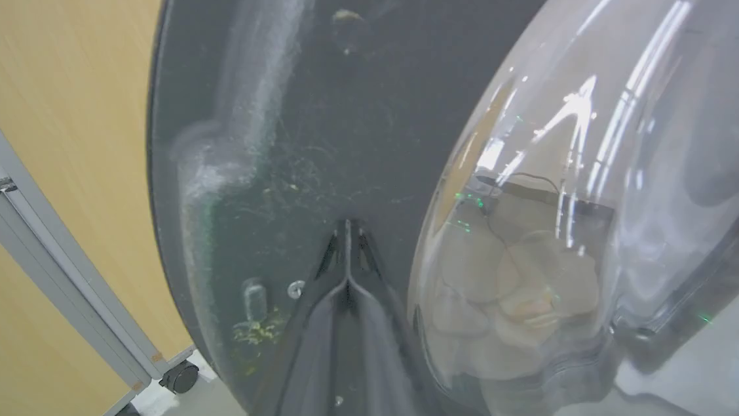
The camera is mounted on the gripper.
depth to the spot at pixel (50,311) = 0.367 metres.
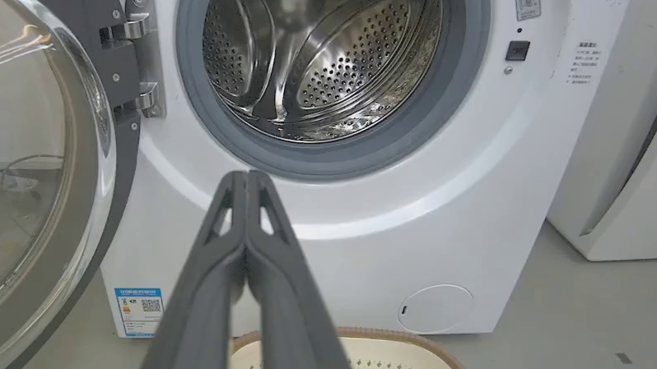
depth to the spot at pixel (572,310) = 0.816 metres.
